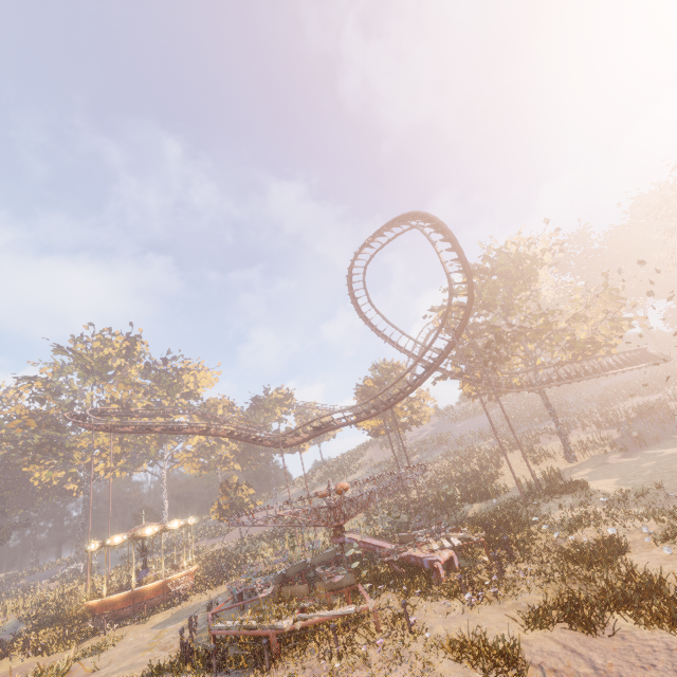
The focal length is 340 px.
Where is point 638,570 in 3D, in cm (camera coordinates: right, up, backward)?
(802, -621, -905)

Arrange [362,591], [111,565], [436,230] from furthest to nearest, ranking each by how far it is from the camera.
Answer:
[111,565] > [436,230] > [362,591]

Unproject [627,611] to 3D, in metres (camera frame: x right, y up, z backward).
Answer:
(6.59, -6.23, -7.71)

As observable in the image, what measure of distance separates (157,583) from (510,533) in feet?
80.8

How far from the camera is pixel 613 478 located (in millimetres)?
19312

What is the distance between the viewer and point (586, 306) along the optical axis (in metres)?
27.0

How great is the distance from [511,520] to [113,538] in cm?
2701

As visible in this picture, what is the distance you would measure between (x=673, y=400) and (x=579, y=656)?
1583 inches

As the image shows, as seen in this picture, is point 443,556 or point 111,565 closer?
point 443,556

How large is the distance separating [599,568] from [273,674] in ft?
31.4

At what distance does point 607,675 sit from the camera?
6.09 meters

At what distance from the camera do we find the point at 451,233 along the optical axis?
934 inches

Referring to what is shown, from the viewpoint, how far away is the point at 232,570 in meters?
30.6

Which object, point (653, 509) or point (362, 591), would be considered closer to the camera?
point (362, 591)

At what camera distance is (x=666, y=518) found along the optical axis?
37.3 ft

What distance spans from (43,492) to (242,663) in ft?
241

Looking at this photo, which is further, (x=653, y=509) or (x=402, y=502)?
(x=402, y=502)

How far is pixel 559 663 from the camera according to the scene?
6469mm

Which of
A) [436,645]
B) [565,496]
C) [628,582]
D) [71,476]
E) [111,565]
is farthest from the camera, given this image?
[71,476]

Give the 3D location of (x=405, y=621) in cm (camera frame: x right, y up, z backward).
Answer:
(196, -827, -990)

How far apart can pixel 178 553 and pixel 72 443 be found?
104 feet

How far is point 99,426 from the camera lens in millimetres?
37688

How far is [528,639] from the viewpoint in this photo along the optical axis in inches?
289
